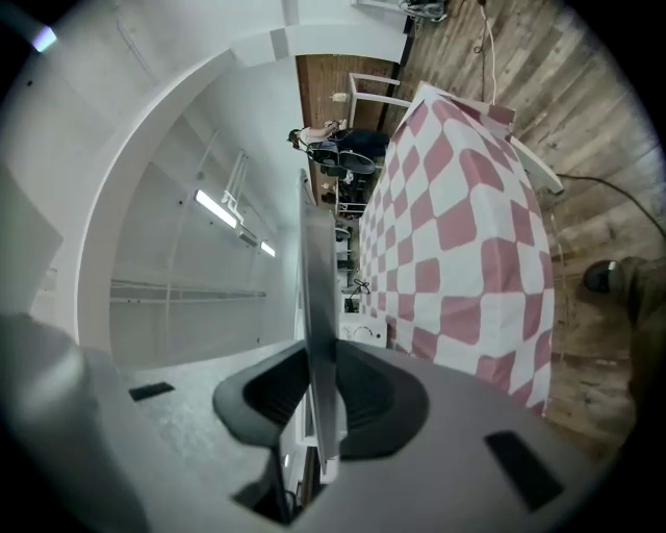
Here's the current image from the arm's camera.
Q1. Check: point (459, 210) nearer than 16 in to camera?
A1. Yes

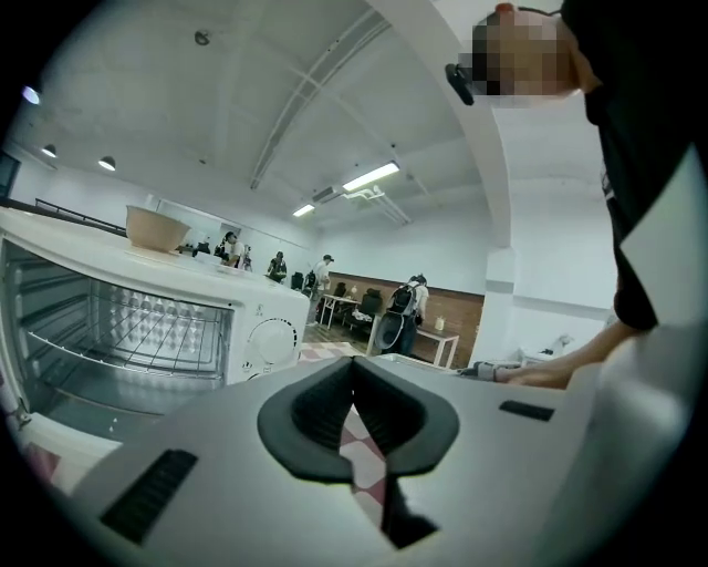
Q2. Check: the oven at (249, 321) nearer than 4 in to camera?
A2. No

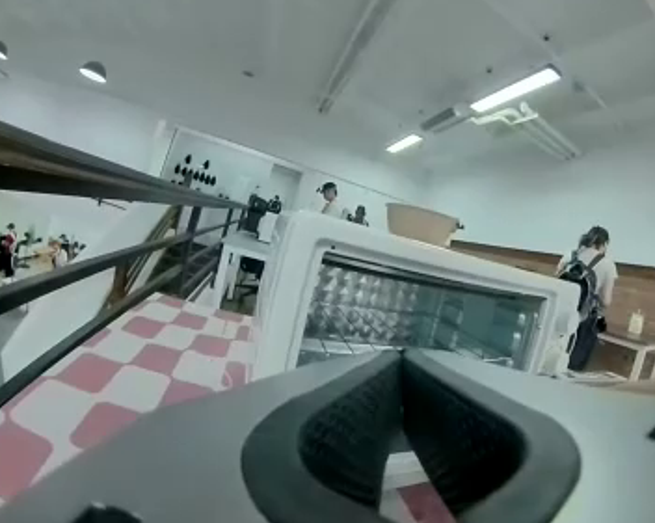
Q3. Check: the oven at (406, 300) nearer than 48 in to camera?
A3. Yes

